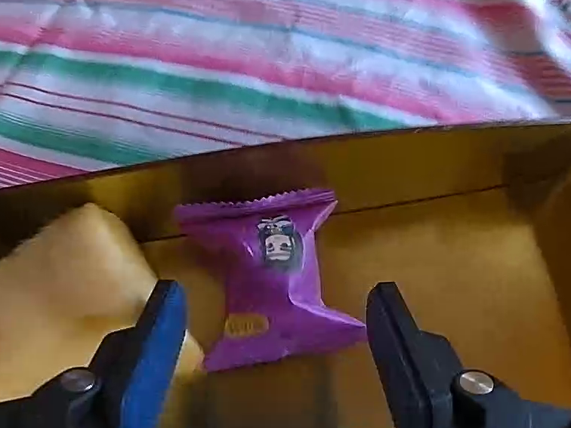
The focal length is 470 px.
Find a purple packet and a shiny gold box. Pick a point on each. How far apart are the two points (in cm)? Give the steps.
Purple packet: pixel (262, 241), depth ≈ 14.7 cm
Shiny gold box: pixel (531, 245), depth ≈ 18.6 cm
Offset in the image plane ≈ 12.1 cm
Depth offset = 18.6 - 14.7 = 3.9 cm
Straight-line distance = sqrt(offset in the image plane^2 + depth offset^2) = sqrt(12.1^2 + 3.9^2) = 12.7 cm
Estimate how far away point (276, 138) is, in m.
0.212
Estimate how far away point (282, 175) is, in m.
0.160
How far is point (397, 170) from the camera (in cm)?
17.1
